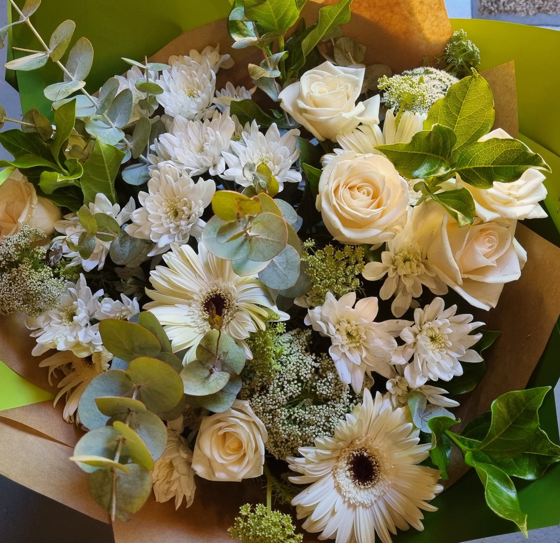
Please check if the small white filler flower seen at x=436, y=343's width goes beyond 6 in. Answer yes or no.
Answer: no
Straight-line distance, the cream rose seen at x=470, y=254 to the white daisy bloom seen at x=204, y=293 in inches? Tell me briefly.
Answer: Roughly 7.0 in.
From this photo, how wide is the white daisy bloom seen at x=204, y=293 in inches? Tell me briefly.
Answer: It's about 3.7 in across.
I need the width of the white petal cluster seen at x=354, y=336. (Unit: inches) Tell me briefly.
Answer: roughly 2.7 in
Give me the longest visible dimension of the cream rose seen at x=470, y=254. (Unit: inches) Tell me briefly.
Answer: Roughly 3.2 in at its longest.
